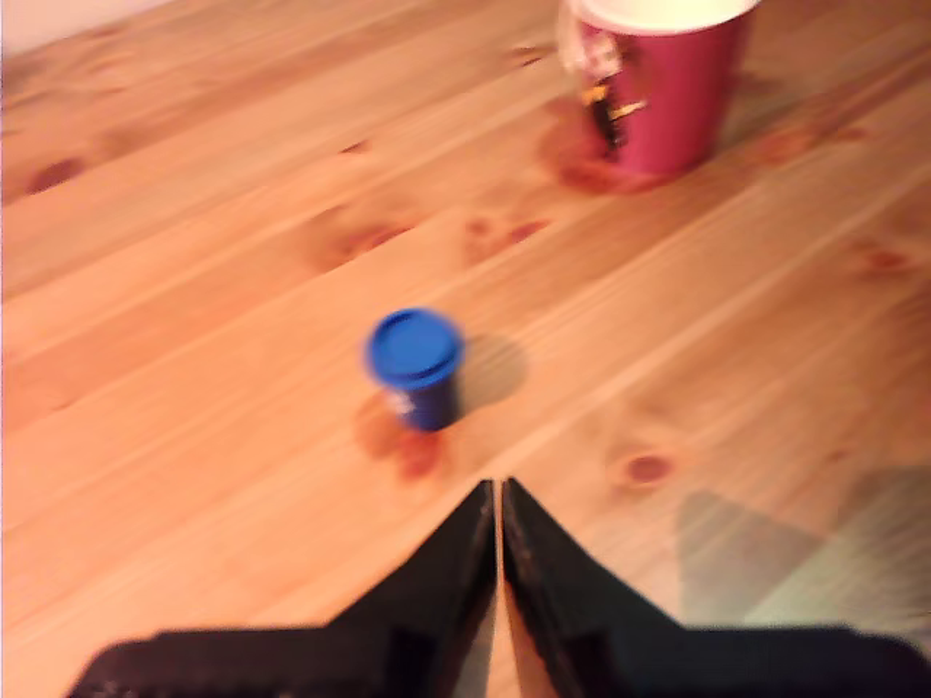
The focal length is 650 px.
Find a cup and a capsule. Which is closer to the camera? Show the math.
Cup: pixel (658, 79), depth: about 30.8 cm
Capsule: pixel (415, 364), depth: about 23.3 cm
Comparison: 23.3 < 30.8
Answer: capsule
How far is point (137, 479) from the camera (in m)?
0.263
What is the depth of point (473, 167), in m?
0.377
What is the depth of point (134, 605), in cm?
22.9
